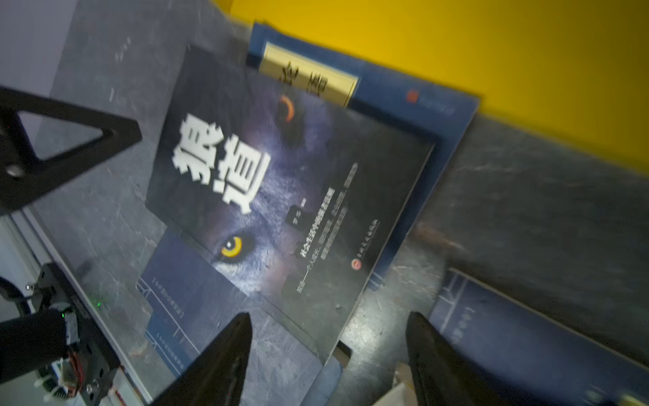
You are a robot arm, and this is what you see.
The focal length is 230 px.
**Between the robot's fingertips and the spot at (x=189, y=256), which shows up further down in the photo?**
The robot's fingertips

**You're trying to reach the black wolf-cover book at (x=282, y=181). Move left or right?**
Left

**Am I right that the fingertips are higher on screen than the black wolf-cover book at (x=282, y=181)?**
No

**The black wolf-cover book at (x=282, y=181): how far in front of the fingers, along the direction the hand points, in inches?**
3.4 in

